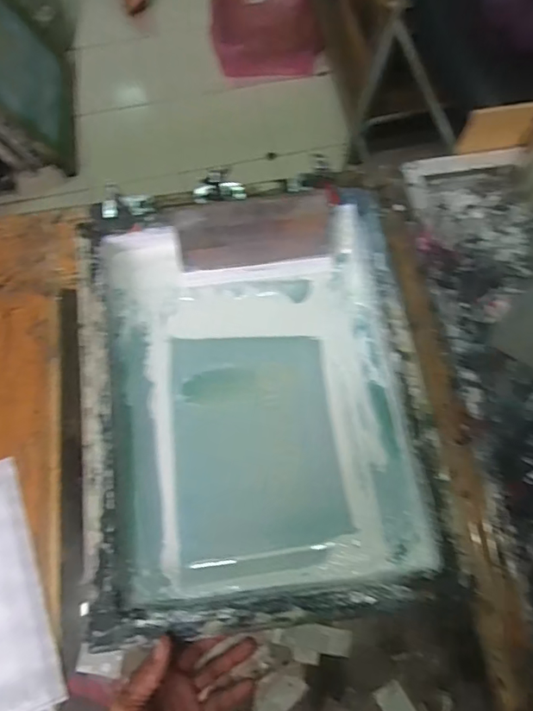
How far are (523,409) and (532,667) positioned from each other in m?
0.25

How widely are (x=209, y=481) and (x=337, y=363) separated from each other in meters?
0.19

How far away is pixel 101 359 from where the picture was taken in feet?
1.81

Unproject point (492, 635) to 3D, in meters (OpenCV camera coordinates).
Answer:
(0.222, 0.275, 0.502)

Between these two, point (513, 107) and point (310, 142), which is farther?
point (310, 142)

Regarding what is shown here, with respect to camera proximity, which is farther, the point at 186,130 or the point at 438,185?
the point at 186,130

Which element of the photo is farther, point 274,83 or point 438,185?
point 274,83

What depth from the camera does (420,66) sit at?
971 mm

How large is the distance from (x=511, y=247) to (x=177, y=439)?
471 millimetres

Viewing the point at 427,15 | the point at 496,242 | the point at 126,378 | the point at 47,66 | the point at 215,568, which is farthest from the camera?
the point at 47,66

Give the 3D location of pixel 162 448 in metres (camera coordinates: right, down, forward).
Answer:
(-0.112, 0.100, 0.552)

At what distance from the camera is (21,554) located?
1.768ft

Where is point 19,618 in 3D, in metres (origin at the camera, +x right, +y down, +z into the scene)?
(-0.251, 0.267, 0.520)

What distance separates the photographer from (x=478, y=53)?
34.21 inches

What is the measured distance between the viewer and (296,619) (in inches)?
17.94

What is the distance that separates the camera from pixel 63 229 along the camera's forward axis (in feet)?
2.15

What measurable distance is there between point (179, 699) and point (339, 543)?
203 mm

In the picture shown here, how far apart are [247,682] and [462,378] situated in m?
0.39

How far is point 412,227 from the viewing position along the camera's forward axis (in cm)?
65.1

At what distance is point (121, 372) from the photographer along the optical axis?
0.58 metres

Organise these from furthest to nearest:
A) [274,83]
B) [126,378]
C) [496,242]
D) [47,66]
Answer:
[274,83], [47,66], [496,242], [126,378]

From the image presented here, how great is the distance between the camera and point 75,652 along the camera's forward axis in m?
0.52

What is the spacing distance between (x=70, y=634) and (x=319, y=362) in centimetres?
38.6
